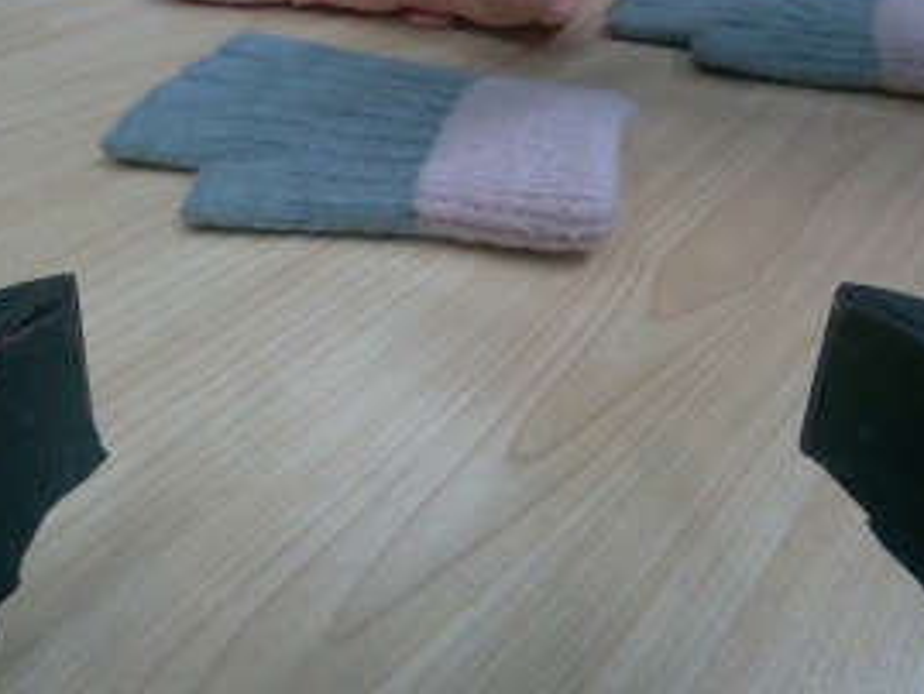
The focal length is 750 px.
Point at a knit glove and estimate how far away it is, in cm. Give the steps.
Position in the image: (334, 142)
Edge pixels: (120, 119), (616, 168)
Size in the image = √((616 - 120)² + (168 - 119)²) = 498 px
True size ≈ 15.4 cm
Distance = focal length · true size / size in the image = 750 · 15.4 / 498 = 23.2 cm
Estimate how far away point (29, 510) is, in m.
0.08
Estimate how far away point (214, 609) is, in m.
0.13
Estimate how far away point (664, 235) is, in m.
0.21
